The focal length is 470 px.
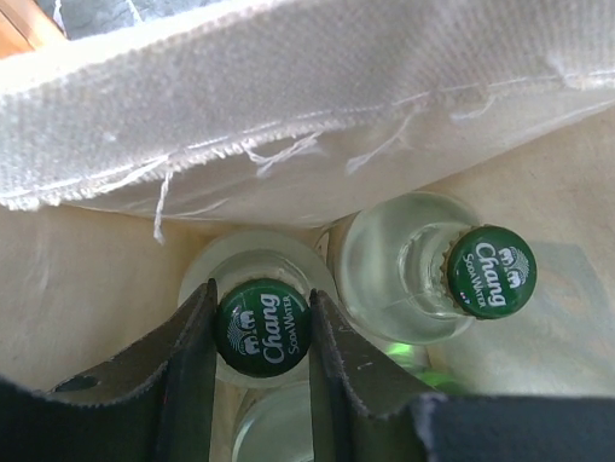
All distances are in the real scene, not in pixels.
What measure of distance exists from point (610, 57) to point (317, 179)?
56mm

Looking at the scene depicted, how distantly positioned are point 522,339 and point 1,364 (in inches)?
7.94

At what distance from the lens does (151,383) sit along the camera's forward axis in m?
0.072

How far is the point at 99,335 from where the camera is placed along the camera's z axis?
0.374 ft

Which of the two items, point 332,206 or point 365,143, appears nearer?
point 365,143

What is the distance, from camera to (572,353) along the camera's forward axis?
0.181 m

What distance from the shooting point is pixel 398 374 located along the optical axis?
8.4 centimetres

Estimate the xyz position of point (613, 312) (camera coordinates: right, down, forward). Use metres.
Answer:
(0.094, 0.025, 0.148)

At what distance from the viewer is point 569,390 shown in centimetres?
19.1

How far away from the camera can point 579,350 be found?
17.6cm

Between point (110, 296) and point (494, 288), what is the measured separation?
0.346ft

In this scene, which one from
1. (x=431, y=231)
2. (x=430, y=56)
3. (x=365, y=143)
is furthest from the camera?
(x=431, y=231)

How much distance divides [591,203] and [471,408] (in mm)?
120

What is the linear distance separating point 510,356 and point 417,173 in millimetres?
144

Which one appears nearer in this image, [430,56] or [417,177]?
[430,56]

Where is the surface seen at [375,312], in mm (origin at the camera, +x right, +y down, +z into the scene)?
(26, 32, 184)

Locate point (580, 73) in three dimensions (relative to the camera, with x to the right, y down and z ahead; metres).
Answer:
(0.043, -0.025, 0.076)

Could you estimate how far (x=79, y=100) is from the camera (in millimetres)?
49

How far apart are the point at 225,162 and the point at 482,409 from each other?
0.180ft

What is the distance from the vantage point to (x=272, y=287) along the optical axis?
0.124 m

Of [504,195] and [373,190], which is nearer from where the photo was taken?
[373,190]

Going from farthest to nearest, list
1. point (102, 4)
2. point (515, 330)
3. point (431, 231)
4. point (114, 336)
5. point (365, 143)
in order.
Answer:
point (102, 4) > point (515, 330) > point (431, 231) > point (114, 336) > point (365, 143)

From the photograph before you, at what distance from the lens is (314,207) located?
13.3cm
